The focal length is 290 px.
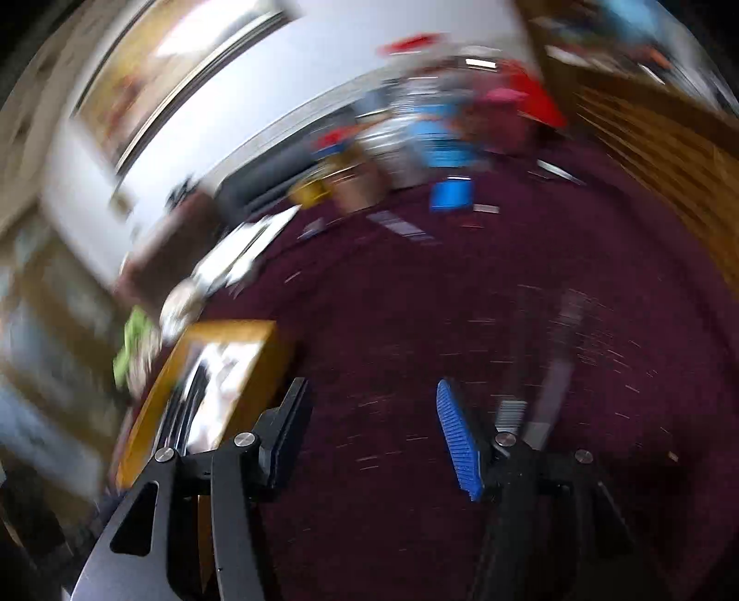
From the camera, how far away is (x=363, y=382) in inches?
9.11

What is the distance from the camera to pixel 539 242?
9.59 inches

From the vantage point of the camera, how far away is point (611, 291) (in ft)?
0.576

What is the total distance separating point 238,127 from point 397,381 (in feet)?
6.192

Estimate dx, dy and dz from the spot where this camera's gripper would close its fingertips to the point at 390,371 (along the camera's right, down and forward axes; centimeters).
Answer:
(1.4, 1.2, 9.8)

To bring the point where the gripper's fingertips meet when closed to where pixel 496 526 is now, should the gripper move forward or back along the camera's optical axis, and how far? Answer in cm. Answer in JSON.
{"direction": "back", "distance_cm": 8.5}

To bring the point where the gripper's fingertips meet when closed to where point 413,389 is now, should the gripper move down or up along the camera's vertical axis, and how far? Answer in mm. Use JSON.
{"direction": "down", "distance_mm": 22}

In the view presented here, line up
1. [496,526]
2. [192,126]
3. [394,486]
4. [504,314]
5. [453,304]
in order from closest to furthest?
[496,526], [394,486], [504,314], [453,304], [192,126]

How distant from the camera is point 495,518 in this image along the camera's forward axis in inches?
1.85

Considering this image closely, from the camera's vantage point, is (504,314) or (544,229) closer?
(504,314)

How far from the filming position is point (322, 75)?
45.97 inches

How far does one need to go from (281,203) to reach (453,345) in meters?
0.644

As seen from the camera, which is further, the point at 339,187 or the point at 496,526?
the point at 339,187

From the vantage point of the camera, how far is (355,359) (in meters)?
0.250

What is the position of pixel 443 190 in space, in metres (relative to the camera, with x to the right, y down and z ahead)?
(0.102, -0.173, 0.370)

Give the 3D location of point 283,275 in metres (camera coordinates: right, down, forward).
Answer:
(-0.132, -0.056, 0.412)

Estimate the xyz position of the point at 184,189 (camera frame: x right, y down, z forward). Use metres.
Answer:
(-1.263, -0.834, 1.485)

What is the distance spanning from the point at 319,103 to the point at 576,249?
165.1 centimetres

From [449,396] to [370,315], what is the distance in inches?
7.23

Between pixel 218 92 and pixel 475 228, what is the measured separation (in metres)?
1.872

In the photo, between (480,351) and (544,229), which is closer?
(480,351)

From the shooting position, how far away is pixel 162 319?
1.550ft

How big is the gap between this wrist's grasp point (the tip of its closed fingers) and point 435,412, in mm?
81

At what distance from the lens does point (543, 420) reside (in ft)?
0.488

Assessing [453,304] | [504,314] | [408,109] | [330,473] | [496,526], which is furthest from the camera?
[408,109]

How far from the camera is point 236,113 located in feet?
4.260

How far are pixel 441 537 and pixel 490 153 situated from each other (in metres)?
0.450
